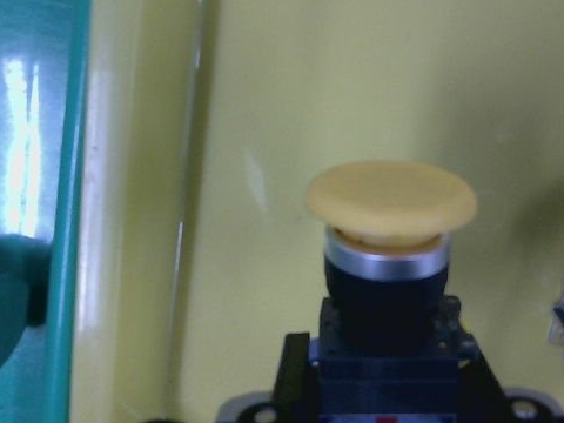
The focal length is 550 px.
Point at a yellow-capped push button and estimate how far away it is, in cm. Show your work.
Pixel: (388, 203)
Opposite edges: (307, 203), (476, 203)
Size in pixels = 476 - 307 = 169 px
Real size ≈ 4.4 cm
Distance = focal length · real size / size in pixels = 550 · 4.4 / 169 = 14.3 cm
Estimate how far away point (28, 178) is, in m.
0.194
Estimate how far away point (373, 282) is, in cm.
13.1
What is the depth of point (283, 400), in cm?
12.0
